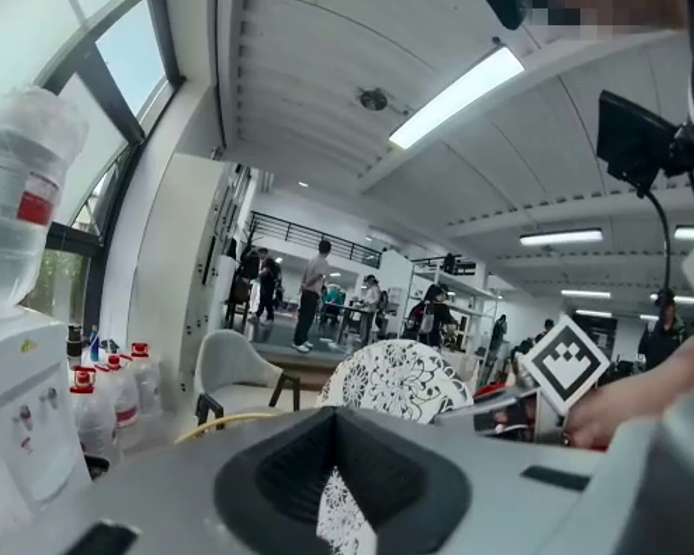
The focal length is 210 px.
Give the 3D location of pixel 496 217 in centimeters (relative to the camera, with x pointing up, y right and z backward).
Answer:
(99.8, 233.2, -294.4)

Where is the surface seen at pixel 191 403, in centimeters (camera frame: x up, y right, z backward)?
(-96.6, -122.9, -125.2)

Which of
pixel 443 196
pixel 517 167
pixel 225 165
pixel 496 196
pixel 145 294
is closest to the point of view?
pixel 145 294

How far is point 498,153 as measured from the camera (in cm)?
185.2

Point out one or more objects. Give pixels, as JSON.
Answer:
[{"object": "cushion", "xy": [398, 371]}]

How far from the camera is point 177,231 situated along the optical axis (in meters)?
1.191

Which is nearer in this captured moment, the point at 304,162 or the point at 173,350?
the point at 173,350

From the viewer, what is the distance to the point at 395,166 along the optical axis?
234.9 cm

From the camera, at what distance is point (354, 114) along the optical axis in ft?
6.182

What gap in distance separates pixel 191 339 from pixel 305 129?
2429mm

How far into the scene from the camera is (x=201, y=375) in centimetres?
67.4

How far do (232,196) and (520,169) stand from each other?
304.2 cm

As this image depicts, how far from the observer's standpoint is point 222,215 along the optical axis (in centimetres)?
166.0

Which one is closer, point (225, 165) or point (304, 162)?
point (225, 165)

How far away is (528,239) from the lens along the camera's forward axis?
262.3cm

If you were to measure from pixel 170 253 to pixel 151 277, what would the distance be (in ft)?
0.688

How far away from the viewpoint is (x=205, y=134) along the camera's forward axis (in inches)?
63.66

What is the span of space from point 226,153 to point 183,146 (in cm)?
126.2
